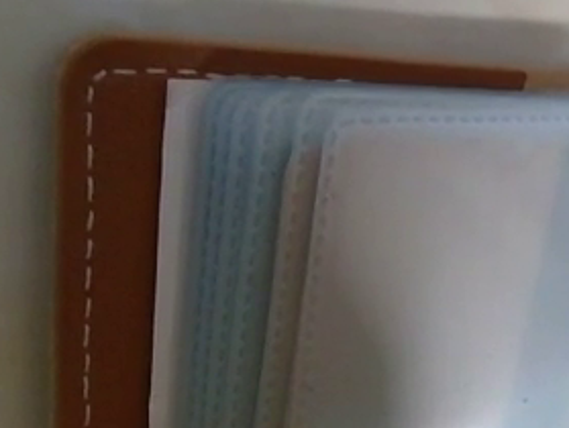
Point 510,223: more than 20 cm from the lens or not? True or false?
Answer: False.
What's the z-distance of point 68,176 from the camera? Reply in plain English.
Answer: As far as I can tell, point 68,176 is 7.8 cm from the camera.
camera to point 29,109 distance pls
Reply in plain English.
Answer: The camera sees point 29,109 at a depth of 7.8 cm.
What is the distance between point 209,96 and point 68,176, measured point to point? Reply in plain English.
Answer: The straight-line distance between point 209,96 and point 68,176 is 1.5 cm.
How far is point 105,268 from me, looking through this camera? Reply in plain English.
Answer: In camera coordinates, point 105,268 has a depth of 8.1 cm.
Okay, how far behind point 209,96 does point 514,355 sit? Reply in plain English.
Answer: Relative to point 209,96, point 514,355 is further back by 2.7 cm.
